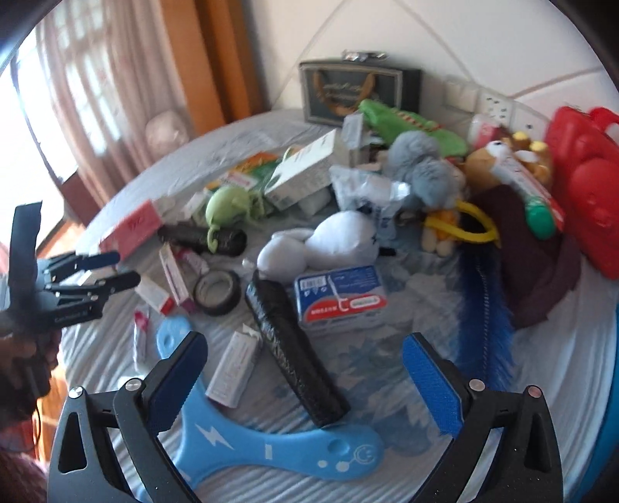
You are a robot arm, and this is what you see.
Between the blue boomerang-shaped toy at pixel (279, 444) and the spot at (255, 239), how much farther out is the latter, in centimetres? 15.2
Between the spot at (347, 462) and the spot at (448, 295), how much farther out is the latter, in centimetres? 9.0
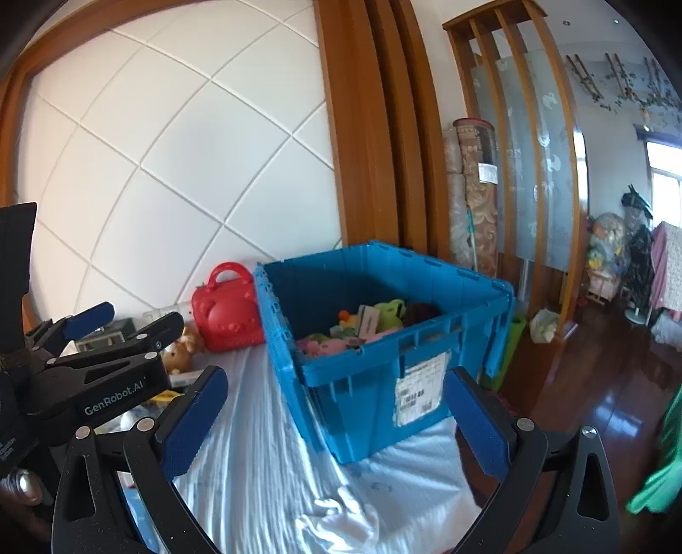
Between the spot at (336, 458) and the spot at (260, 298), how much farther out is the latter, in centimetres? 13.4
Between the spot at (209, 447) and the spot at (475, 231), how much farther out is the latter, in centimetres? 63.4
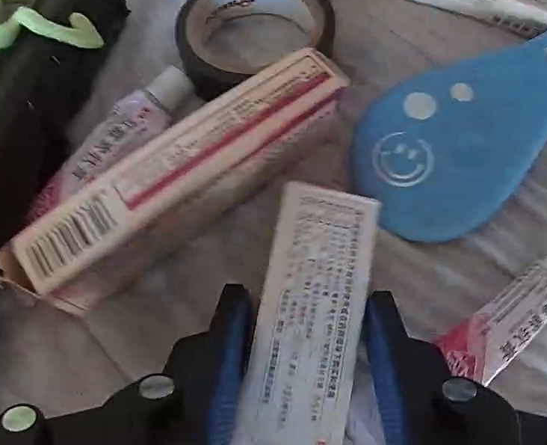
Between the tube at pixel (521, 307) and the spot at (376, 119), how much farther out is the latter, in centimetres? 2.3
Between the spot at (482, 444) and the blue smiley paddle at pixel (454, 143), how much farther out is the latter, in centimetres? 7.5
